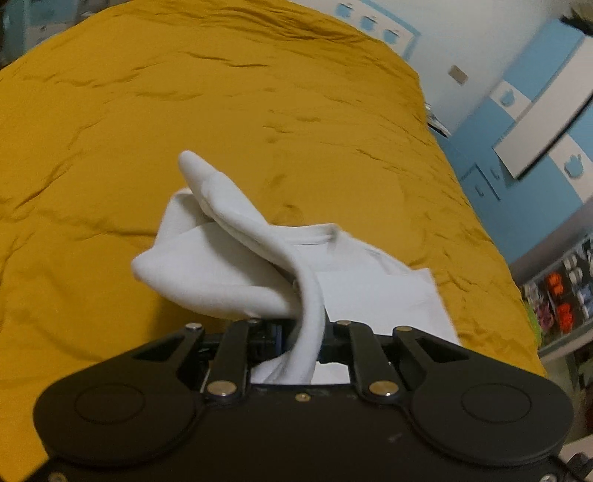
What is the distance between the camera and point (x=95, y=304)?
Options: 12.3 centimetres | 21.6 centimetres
21.6 centimetres
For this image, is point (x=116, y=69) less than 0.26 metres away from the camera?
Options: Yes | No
No
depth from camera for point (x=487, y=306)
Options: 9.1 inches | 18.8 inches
18.8 inches
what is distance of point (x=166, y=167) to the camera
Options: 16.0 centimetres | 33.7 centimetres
33.7 centimetres
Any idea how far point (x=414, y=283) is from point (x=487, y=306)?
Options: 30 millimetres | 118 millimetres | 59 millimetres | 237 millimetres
237 millimetres
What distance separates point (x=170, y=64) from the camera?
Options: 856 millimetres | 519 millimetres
519 millimetres
